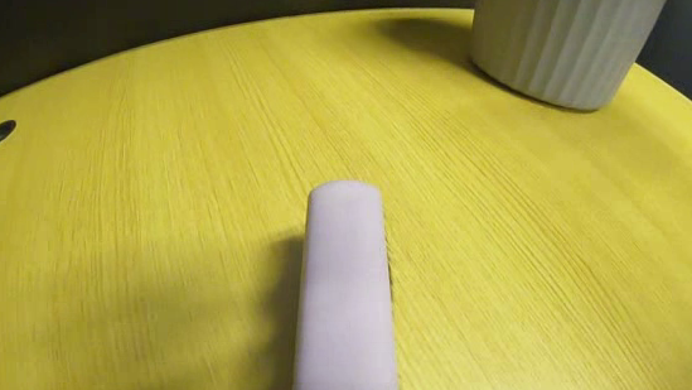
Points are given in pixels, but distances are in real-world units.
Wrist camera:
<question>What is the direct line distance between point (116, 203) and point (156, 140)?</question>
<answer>About 7.3 cm</answer>
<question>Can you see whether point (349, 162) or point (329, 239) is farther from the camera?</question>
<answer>Point (349, 162)</answer>
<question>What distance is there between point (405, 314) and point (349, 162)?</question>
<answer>About 12.8 cm</answer>
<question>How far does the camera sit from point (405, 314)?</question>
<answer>About 19.4 cm</answer>
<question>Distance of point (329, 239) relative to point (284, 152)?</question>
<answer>About 15.0 cm</answer>
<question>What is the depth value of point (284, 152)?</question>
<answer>About 28.2 cm</answer>
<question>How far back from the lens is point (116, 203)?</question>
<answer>About 24.4 cm</answer>
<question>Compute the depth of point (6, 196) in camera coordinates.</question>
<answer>About 24.8 cm</answer>
